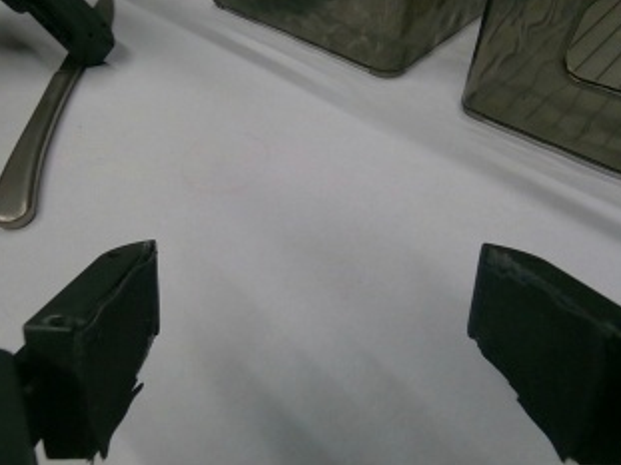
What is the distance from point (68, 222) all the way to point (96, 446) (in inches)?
5.18

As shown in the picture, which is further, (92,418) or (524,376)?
(524,376)

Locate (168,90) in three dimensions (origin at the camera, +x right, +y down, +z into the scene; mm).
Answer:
(-76, -76, 226)

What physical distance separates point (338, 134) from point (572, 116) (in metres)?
0.089

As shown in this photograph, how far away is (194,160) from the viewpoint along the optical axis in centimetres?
19.0

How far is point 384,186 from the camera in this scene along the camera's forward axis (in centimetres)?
17.6

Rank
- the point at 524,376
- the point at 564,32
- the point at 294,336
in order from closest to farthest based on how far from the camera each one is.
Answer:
the point at 524,376 → the point at 294,336 → the point at 564,32

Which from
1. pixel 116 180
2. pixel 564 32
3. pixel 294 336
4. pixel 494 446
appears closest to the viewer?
pixel 494 446

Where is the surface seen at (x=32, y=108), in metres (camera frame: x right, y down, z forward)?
(-0.151, -0.068, 0.222)

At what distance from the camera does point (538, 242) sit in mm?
156

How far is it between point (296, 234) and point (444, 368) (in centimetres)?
6.7

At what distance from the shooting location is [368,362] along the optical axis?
0.131m

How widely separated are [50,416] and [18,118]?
0.215 m

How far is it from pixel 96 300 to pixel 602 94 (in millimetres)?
176

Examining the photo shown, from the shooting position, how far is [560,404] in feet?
0.247

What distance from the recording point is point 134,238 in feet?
0.538

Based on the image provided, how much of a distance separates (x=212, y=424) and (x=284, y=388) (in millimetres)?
23

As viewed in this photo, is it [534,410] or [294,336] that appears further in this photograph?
[294,336]

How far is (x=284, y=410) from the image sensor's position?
4.85 inches

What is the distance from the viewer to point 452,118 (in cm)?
20.0

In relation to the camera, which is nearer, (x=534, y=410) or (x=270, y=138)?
(x=534, y=410)

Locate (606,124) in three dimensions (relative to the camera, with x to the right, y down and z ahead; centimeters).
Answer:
(10.6, -3.9, 16.6)

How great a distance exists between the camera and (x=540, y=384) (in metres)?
0.080
